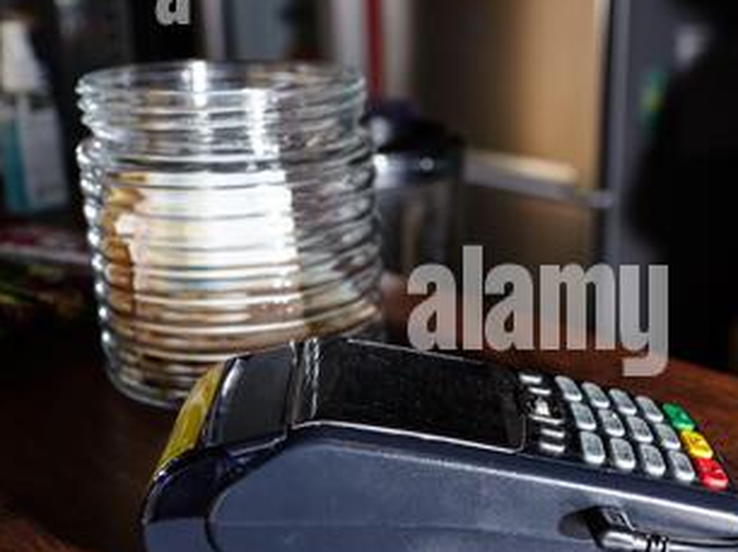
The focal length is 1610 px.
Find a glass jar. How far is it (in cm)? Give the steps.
Pixel: (225, 213)
Opposite edges: (162, 403), (273, 63)
Span in the image = √((273 - 162)² + (403 - 63)²) = 358 px
Physical span ≈ 12.7 cm
Distance from the camera = focal length · physical span / span in the image = 1610 · 12.7 / 358 = 57.1 cm
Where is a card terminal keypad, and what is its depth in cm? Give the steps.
Pixel: (618, 432)
Opposite edges: (524, 401), (724, 468)
Span in the image = √((724 - 524)² + (468 - 401)²) = 211 px
Physical span ≈ 6.6 cm
Distance from the camera = focal length · physical span / span in the image = 1610 · 6.6 / 211 = 50.4 cm
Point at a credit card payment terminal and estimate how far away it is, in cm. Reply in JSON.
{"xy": [432, 473], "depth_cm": 46.2}
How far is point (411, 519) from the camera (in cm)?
46.6
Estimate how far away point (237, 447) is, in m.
0.457
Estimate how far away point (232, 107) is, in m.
0.559
